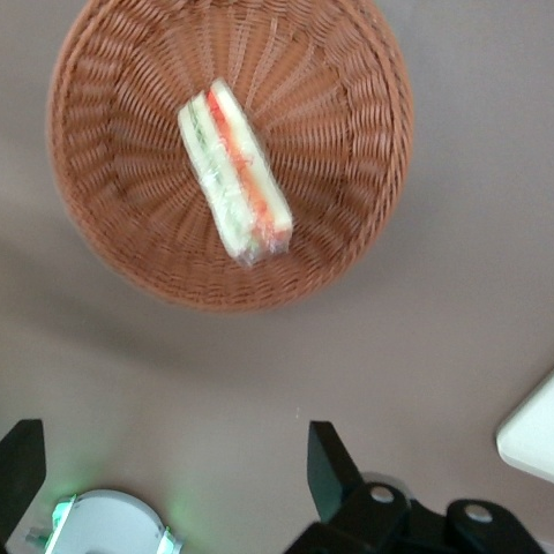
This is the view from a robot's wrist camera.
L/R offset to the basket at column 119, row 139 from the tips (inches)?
2.8 in left.
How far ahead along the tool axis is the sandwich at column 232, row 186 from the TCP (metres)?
0.178 m.
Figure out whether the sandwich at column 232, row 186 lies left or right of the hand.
Right.
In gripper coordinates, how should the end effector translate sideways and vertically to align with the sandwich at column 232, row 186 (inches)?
1.1 in right, 3.7 in up.
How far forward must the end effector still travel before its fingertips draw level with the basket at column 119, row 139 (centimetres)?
27.3 cm.
